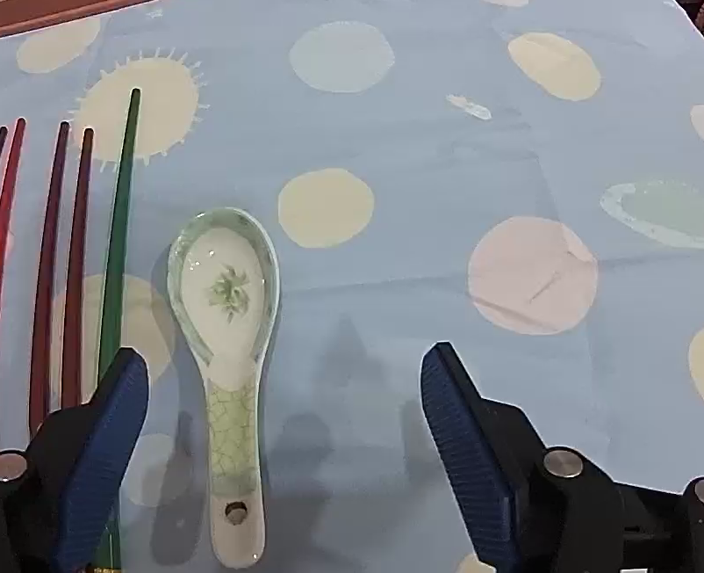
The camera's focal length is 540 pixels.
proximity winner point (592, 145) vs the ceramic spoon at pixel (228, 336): the ceramic spoon at pixel (228, 336)
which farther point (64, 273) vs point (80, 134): point (80, 134)
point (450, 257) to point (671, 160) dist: 121mm
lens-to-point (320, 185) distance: 203mm
